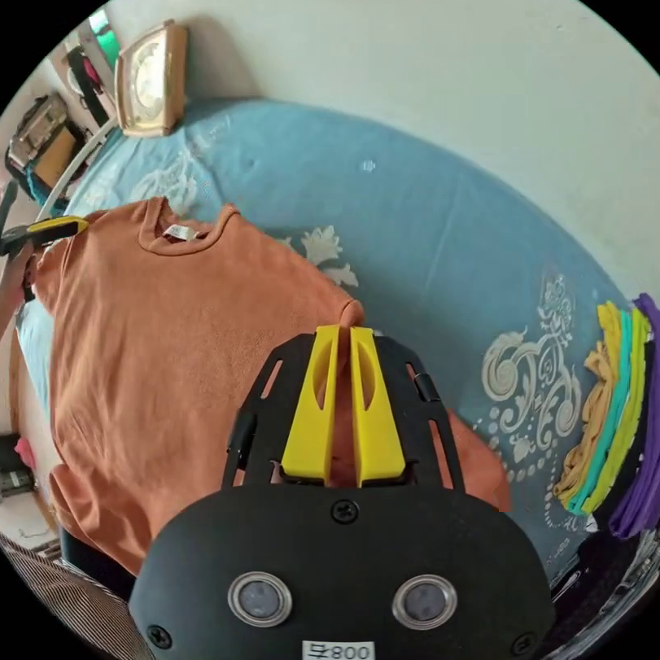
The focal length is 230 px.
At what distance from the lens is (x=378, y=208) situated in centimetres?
29.3

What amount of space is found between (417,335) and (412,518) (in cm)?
24.3

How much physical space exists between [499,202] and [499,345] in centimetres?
25.0

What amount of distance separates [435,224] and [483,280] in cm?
10.5

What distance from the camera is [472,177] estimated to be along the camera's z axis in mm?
293

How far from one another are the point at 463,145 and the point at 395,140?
0.130m

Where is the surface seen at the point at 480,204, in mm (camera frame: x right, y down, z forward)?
(239, -205, 285)

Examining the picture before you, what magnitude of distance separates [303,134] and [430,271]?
340 mm

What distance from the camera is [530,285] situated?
26.3 centimetres

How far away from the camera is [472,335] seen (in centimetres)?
25.9

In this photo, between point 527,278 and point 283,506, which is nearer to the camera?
point 283,506

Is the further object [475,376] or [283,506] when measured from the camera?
[475,376]

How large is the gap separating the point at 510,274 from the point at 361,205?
0.244m

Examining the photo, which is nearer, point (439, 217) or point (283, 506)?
point (283, 506)

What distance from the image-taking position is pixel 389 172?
11.89 inches

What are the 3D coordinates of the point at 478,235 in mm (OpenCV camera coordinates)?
(219, -143, 278)

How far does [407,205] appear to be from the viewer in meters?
0.291

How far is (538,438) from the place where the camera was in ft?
0.743

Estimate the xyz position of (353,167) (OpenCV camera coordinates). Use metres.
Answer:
(0.033, -0.258, 0.308)

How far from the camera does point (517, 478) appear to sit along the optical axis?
219 mm

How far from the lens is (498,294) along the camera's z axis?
0.264 meters
